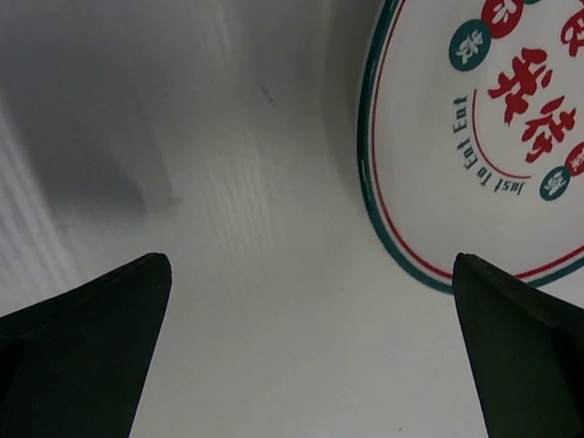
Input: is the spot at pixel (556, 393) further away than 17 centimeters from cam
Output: no
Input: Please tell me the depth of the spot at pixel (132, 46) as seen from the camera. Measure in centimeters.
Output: 13.8 centimeters
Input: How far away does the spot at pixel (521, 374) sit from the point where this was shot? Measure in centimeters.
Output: 9.6 centimeters
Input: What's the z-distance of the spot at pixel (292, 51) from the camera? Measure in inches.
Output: 6.0 inches
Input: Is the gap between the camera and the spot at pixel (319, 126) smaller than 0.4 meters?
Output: yes
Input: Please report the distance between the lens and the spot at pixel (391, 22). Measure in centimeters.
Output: 13.7 centimeters
